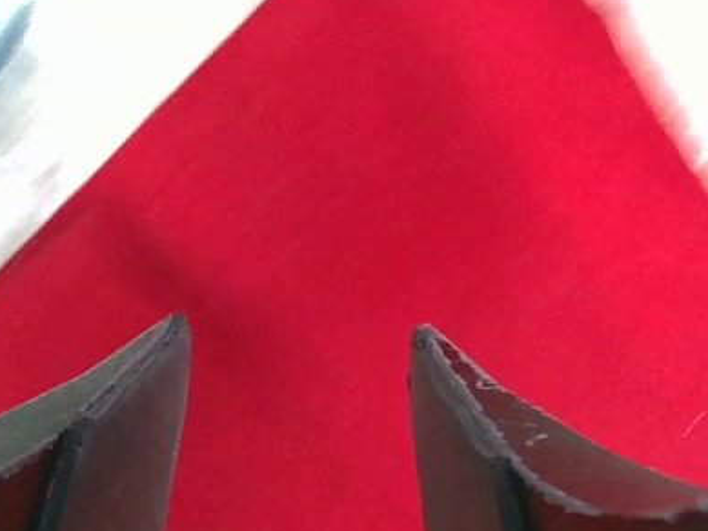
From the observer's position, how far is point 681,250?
0.40 meters

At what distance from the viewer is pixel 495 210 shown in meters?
0.34

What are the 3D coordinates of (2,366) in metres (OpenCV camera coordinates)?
(-0.136, 0.039, 0.270)

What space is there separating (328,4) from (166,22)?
6.7cm

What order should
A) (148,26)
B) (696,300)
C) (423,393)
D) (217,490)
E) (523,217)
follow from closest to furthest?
(423,393), (148,26), (217,490), (523,217), (696,300)

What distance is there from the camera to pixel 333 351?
1.076 ft

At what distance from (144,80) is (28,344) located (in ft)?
0.37

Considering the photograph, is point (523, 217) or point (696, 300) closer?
point (523, 217)

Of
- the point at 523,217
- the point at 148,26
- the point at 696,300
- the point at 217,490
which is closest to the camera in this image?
the point at 148,26

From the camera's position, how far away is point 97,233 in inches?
10.90

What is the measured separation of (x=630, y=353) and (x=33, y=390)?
0.30m

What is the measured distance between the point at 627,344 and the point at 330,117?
213 mm

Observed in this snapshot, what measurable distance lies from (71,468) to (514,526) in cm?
5.0

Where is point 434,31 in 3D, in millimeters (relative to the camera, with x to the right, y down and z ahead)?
(35, -103, 313)

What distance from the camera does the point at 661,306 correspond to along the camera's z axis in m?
0.40

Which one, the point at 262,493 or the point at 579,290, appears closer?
the point at 262,493

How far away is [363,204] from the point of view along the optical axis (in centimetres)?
31.8

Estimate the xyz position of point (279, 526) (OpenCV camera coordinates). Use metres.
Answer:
(-0.035, 0.123, 0.336)

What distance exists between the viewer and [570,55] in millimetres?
342

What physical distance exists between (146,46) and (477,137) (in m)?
0.15

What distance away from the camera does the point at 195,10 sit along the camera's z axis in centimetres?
27.4

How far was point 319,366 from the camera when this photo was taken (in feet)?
1.07

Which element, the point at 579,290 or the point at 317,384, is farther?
the point at 579,290
